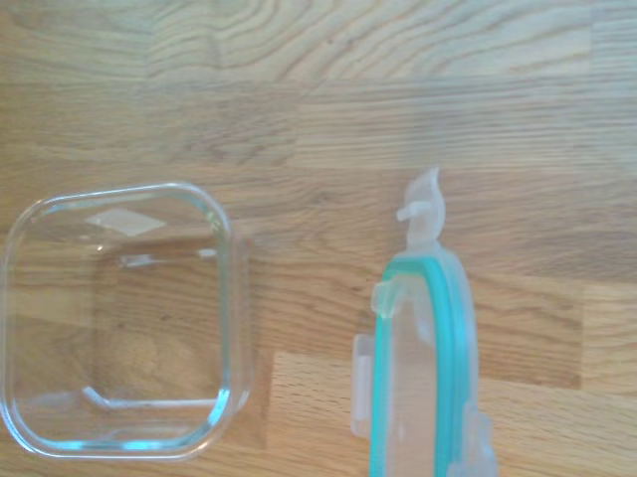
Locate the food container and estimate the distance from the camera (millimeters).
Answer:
[119,318], 345 millimeters

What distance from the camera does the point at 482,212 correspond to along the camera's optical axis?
29.5 cm

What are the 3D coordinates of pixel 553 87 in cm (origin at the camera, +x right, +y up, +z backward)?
(11.1, 7.6, -29.5)

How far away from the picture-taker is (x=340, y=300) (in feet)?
1.017

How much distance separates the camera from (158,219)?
348 mm

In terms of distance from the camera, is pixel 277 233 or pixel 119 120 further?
pixel 119 120

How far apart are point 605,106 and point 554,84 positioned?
1.02 inches

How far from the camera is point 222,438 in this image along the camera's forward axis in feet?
1.040

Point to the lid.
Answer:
(423, 368)

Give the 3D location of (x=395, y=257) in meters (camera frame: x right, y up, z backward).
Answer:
(0.035, -0.008, -0.303)

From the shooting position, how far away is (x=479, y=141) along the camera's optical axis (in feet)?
0.987

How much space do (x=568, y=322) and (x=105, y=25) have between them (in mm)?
321

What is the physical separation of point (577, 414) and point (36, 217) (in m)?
0.312

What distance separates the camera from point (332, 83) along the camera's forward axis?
0.328 metres

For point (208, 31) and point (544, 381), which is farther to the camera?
point (208, 31)

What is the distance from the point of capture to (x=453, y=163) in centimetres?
30.3

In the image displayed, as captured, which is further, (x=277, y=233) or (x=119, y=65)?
(x=119, y=65)

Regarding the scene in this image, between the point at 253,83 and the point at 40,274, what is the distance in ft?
0.568

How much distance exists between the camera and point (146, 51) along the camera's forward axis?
36.6cm
